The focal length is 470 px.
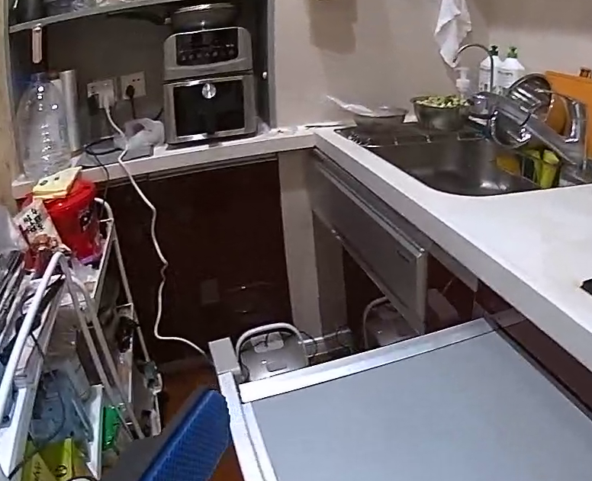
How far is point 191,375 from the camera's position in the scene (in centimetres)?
161.2

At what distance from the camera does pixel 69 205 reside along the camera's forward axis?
0.99 meters

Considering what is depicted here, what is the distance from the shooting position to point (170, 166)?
48.29 inches

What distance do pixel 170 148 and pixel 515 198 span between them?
91.7 centimetres

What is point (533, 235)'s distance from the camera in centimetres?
59.9

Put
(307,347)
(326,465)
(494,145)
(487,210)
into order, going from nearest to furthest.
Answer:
(326,465) < (487,210) < (494,145) < (307,347)

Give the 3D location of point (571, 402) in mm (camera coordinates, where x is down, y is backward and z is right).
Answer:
(191, -451, 311)

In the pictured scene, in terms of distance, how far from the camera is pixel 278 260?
153.4 cm

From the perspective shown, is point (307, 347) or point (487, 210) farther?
point (307, 347)

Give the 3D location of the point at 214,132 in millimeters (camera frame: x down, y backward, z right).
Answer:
(-293, -1256, -231)

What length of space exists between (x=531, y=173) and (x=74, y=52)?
4.632 feet

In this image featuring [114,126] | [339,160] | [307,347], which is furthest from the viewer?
[307,347]

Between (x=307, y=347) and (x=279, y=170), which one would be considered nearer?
(x=279, y=170)

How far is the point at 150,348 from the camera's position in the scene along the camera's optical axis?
1.48m

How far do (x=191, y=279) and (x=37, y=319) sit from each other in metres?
0.82

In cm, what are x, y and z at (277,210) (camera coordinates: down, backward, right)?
(-9.4, -145.4, -5.9)

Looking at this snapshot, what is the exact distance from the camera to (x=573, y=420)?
1.403 ft

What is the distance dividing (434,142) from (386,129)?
0.455 feet

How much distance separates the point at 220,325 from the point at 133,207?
529 mm

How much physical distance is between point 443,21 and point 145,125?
0.94 meters

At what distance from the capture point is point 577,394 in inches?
17.11

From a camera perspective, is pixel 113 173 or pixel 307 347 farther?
pixel 307 347

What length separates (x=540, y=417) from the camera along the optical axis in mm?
444
